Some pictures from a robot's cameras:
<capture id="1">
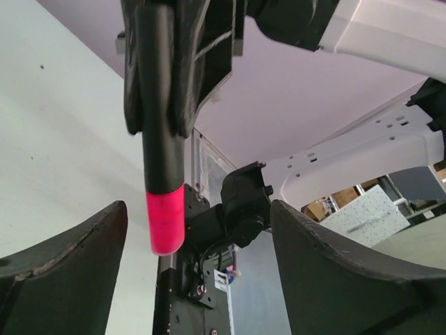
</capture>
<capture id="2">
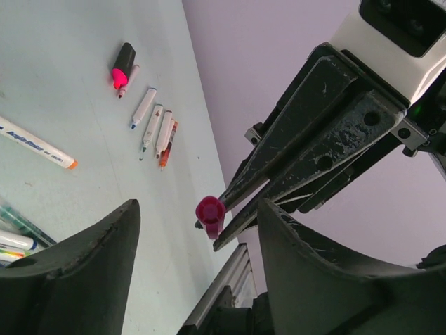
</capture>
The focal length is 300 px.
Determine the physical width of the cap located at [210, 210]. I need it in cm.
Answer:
1.7 centimeters
